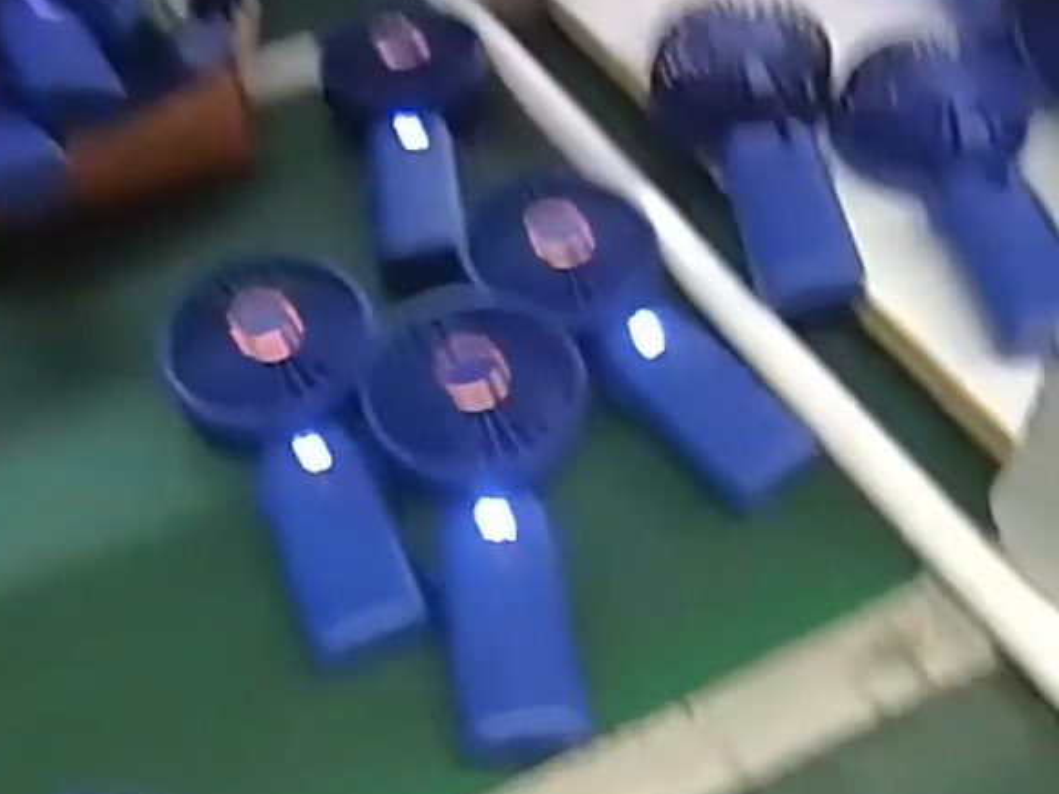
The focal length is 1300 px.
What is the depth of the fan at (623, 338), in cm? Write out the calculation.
Opposite edges: (495, 192), (804, 467)
Real span ≈ 17.7 cm
Span in pixels = √((804 − 495)² + (467 − 192)²) = 414 px
Distance from the camera = focal length × real span ÷ span in pixels = 1300 × 17.7 ÷ 414 = 55.6 cm
